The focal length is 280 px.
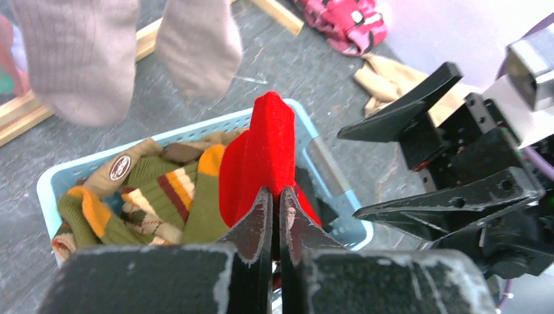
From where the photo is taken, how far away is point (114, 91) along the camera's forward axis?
0.794 ft

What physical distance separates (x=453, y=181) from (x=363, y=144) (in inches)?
9.76

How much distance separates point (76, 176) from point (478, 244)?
51.0 cm

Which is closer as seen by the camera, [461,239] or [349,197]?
[349,197]

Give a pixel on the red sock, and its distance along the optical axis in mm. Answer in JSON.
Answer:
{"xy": [262, 147], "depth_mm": 143}

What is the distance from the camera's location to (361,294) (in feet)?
0.100

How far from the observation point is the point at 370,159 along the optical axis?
1.630 ft

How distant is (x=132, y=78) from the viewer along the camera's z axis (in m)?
0.243

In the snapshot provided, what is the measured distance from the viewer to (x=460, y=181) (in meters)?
0.244

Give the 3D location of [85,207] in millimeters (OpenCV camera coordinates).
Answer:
(-162, 41, 232)

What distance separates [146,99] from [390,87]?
1.409 ft

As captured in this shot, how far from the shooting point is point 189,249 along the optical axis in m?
0.034

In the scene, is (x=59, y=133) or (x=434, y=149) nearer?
(x=434, y=149)

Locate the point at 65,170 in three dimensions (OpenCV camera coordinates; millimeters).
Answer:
(-203, 12, 262)

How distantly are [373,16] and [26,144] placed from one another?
66.9cm

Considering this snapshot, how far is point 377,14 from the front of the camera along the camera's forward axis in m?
0.650

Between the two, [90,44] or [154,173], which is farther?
[154,173]

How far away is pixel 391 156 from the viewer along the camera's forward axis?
516 mm
